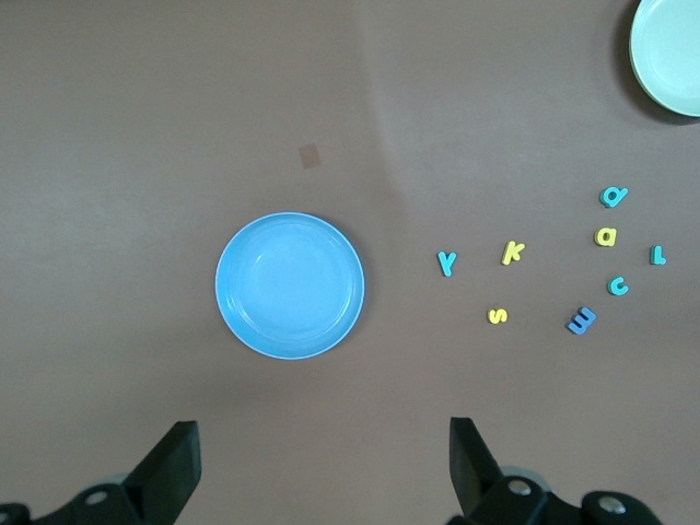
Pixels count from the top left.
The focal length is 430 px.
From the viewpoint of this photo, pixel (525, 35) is 55.3 cm away.
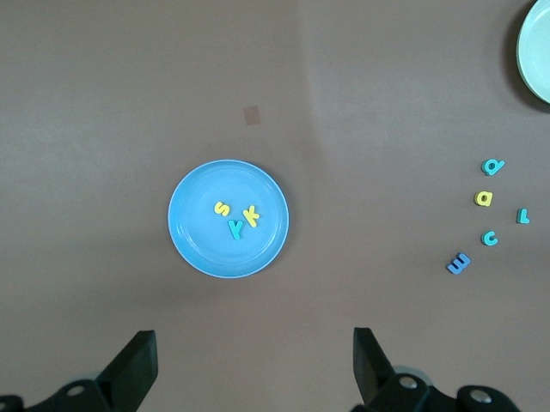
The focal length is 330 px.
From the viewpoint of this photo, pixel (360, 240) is 57.8 cm away.
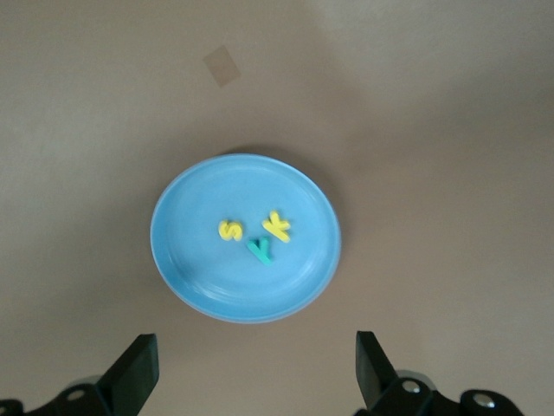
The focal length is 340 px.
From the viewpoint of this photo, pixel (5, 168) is 33.9 cm away.
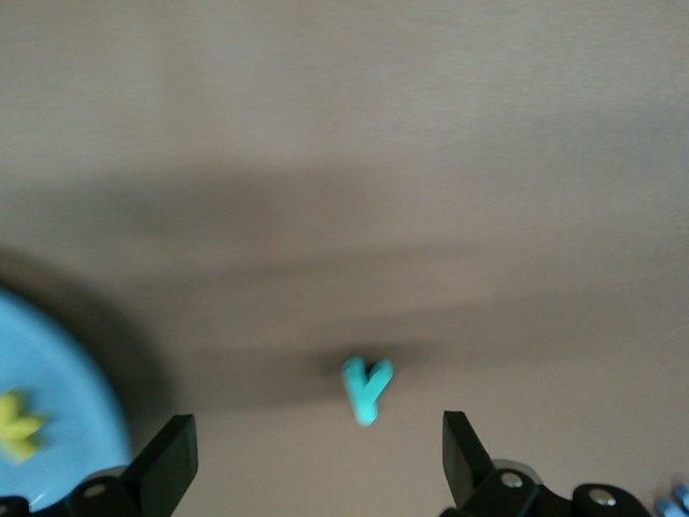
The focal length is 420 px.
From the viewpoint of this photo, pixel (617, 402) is 22.9 cm away.
